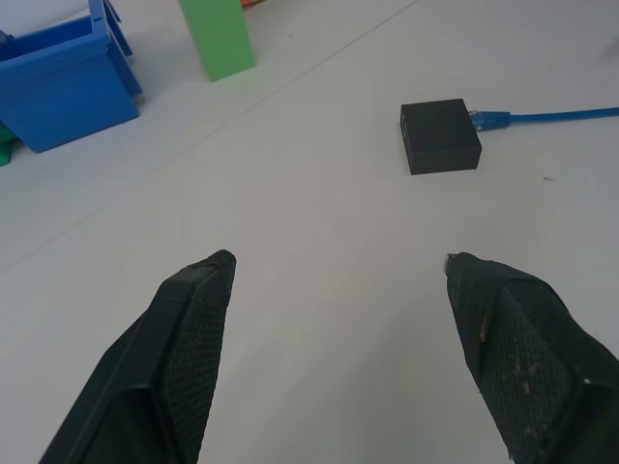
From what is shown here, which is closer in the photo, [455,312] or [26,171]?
[455,312]

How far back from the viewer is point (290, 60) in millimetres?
372

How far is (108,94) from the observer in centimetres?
33.9

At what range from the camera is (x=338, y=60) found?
0.36 m

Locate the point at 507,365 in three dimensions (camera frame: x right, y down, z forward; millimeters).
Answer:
(37, 25, 70)

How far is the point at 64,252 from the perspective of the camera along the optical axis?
0.27 m

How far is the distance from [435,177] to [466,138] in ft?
0.10

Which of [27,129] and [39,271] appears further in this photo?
[27,129]

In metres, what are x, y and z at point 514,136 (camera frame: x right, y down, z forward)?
(0.141, -0.067, 0.260)

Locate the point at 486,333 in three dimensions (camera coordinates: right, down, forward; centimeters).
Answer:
(3.6, 2.0, 7.7)

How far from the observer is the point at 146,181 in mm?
301

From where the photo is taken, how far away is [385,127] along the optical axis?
28.8 centimetres

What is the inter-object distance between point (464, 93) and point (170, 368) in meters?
0.30

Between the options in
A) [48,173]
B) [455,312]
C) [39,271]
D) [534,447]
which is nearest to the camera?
[534,447]

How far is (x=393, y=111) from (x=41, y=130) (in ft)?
1.01

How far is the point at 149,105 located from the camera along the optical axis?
365 mm

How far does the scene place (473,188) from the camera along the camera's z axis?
9.50 inches

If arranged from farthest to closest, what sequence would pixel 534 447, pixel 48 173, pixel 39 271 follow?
pixel 48 173
pixel 39 271
pixel 534 447

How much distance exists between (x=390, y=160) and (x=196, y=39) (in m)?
0.22

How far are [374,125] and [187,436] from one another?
0.26 meters

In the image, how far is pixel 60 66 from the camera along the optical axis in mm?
309

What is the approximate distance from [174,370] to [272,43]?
1.325 ft

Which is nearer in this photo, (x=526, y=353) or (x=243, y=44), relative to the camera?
(x=526, y=353)
